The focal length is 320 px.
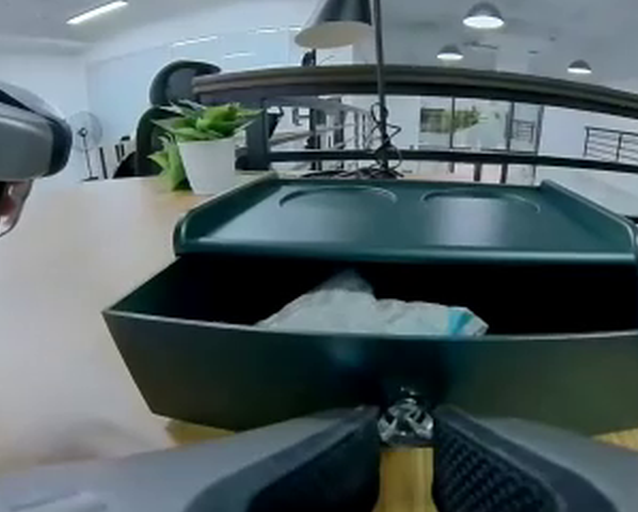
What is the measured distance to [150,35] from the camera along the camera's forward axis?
4735mm

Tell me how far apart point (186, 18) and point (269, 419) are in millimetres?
6163

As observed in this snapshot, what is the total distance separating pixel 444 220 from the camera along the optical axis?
0.576ft

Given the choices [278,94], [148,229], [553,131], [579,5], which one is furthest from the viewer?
[553,131]

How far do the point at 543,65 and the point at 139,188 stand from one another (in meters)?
7.02

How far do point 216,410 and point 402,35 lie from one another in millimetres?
6819

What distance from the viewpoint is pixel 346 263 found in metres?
0.15

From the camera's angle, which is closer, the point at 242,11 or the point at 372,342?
the point at 372,342

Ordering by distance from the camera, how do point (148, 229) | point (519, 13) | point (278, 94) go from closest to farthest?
1. point (148, 229)
2. point (278, 94)
3. point (519, 13)

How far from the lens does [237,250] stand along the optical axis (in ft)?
0.54

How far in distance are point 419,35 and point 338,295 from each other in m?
6.70

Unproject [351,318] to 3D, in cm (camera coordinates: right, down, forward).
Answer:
(1.4, 2.9, 14.7)

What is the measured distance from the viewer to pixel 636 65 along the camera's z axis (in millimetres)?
3480

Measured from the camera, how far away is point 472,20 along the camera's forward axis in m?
3.09

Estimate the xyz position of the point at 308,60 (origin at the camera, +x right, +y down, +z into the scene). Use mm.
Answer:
(-193, -2045, 3131)

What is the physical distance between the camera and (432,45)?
526.5 cm

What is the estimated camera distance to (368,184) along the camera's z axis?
0.26m

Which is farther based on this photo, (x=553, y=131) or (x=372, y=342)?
(x=553, y=131)

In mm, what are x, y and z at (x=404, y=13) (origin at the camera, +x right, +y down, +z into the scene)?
(1235, -4144, 4536)

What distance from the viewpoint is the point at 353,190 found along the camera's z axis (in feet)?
0.82

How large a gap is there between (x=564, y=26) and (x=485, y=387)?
6.89 metres

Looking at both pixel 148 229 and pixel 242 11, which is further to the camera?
pixel 242 11

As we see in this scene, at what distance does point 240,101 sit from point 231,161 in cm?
41.9
